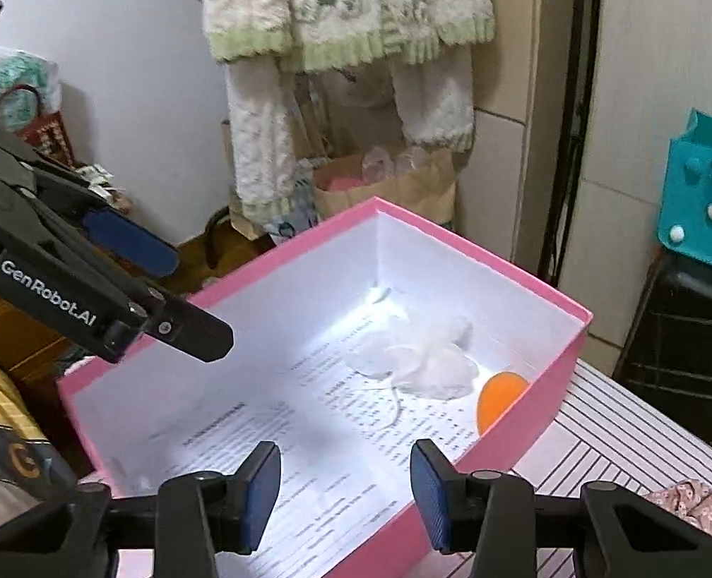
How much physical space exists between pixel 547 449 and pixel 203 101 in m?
1.344

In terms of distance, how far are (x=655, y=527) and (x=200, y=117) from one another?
1.522 meters

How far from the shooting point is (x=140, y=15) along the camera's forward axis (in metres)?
1.140

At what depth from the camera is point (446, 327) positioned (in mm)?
402

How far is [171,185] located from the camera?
144.5 cm

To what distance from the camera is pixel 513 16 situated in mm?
976

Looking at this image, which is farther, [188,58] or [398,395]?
[188,58]

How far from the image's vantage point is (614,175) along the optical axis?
3.023 ft

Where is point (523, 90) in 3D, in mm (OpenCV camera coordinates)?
(371, -446, 1072)

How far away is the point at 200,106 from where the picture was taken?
139.0cm

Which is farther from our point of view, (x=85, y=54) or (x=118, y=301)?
(x=85, y=54)

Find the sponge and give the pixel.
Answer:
(500, 396)

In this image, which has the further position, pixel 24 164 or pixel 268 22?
pixel 268 22

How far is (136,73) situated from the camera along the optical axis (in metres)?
1.210

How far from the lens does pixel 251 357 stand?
0.408 meters

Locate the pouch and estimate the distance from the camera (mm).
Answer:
(422,363), 388 mm

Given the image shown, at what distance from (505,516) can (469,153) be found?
1.272 meters

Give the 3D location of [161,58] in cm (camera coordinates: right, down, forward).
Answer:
(-50.8, -62.4, 123.8)

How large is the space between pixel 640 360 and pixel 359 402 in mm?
666
